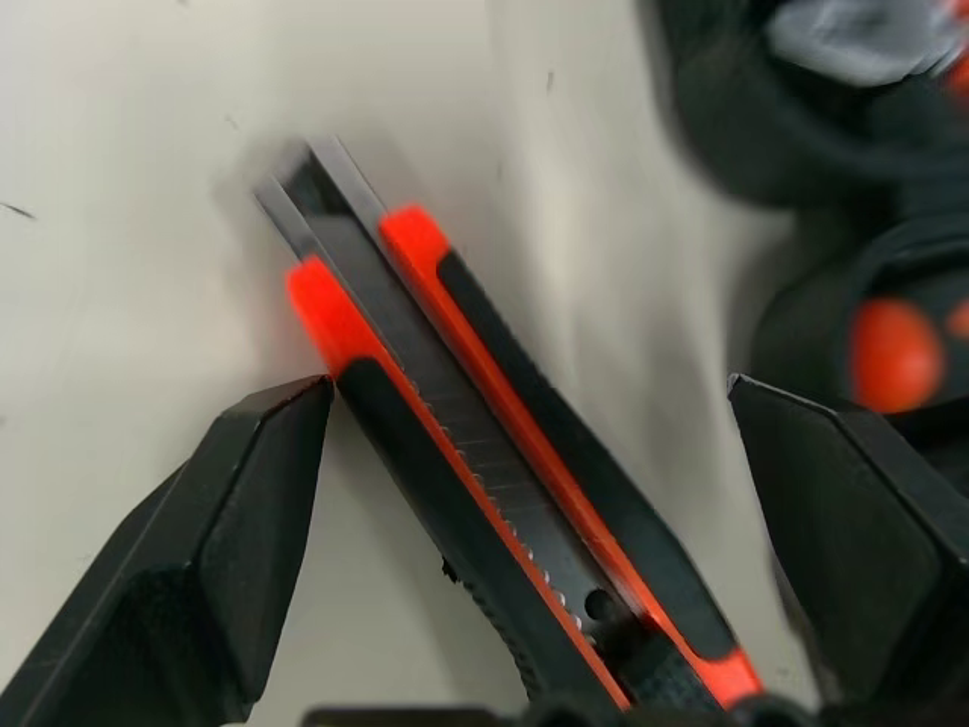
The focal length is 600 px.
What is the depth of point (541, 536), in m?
0.097
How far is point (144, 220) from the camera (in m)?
0.097
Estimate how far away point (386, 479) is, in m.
0.100
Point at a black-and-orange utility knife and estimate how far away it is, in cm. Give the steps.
Position in the image: (603, 612)
Edges: (409, 502), (563, 399)
Apparent size = √((563 − 409)² + (502 − 399)²) = 185 px
Real size ≈ 3.0 cm
Distance from the camera = focal length × real size ÷ apparent size = 600 × 3.0 ÷ 185 = 9.7 cm
